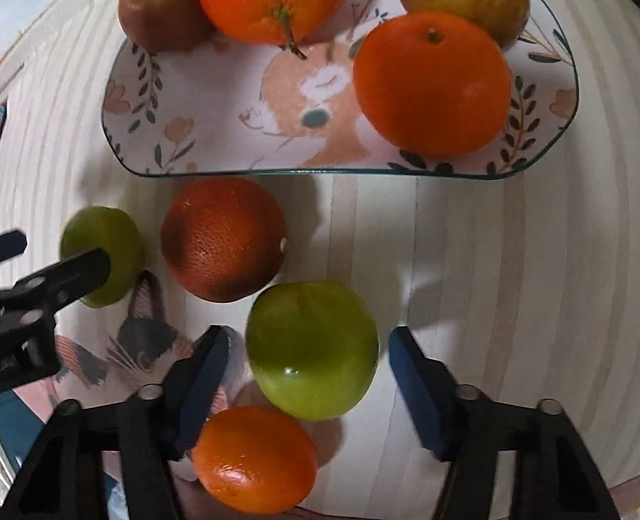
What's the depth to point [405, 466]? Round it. Around 14 cm.
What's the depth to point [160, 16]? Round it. Around 10 cm.
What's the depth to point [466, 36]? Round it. Around 7 cm.
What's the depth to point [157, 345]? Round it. Around 17 cm.
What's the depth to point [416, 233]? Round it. Around 14 cm.
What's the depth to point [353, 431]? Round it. Around 15 cm.
